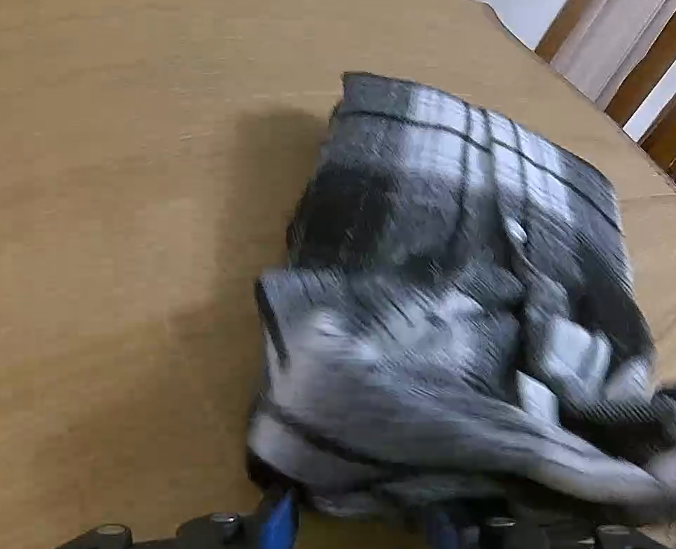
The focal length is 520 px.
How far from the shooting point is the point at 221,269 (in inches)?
11.29

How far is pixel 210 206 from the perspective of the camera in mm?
316

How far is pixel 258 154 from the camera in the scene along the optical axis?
364 millimetres

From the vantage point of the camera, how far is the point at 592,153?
623 mm

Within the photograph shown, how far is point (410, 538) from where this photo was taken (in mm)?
207

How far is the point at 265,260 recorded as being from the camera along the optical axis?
301 mm

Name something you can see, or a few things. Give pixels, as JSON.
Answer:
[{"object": "tan table", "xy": [21, 224]}, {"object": "black-and-white plaid shirt", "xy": [462, 294]}]

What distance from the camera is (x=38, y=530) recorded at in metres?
0.17

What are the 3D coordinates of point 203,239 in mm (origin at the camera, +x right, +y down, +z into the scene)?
(-77, -22, 297)

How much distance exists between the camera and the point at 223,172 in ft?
1.11
